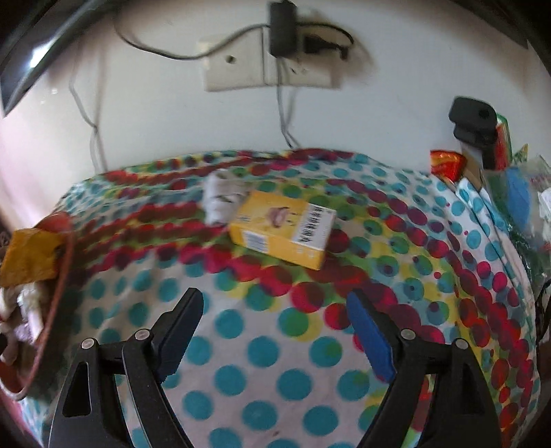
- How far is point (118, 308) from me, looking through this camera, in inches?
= 5.7
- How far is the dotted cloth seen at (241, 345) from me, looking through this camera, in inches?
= 5.6
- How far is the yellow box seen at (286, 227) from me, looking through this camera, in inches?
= 7.0
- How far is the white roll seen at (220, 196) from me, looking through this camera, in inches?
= 8.3
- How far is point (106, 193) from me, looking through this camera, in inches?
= 11.5
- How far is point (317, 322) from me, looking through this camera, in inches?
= 6.0
